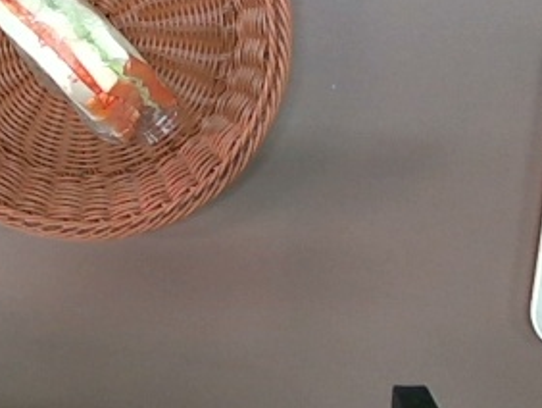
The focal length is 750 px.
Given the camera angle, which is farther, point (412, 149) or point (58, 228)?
point (412, 149)

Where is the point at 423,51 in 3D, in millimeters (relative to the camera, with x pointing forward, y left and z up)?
(567, -116, 117)

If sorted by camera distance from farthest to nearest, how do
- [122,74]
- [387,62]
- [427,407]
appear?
[387,62]
[122,74]
[427,407]

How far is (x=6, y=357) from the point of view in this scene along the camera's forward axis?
0.614 metres

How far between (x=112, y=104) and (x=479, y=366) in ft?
1.247

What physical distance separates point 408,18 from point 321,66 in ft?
0.244

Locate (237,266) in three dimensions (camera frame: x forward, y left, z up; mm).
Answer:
(603, 28, -49)

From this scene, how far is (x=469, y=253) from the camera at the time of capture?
24.08 inches

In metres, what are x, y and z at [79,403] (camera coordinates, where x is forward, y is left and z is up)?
(0.627, 0.159, -0.164)

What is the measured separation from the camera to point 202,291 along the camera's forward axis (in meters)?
0.607

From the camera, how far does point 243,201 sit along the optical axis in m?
0.590

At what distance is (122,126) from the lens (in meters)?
0.469

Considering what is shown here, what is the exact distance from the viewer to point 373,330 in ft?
2.048

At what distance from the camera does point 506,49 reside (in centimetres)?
57.1

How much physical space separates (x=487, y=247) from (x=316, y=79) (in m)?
0.193

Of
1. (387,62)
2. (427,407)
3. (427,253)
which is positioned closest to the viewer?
(427,407)

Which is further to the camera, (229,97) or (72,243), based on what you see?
(72,243)

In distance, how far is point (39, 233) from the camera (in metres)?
0.533

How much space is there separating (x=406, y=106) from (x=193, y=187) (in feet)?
0.583

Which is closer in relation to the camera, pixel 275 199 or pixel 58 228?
pixel 58 228

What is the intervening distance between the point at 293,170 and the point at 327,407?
0.665ft

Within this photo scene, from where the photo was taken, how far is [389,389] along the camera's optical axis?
639mm

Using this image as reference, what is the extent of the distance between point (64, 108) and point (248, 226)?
170 mm
